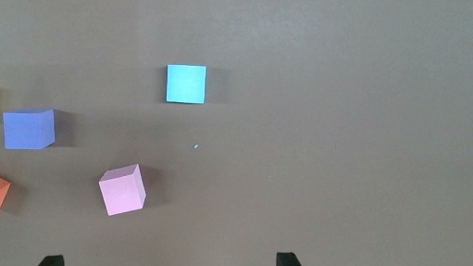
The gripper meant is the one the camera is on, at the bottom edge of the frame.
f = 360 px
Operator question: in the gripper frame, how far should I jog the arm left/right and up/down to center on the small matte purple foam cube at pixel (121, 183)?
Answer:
Shift 105 mm left and 79 mm down.
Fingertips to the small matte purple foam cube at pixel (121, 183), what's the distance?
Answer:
I'd put it at 439 mm.
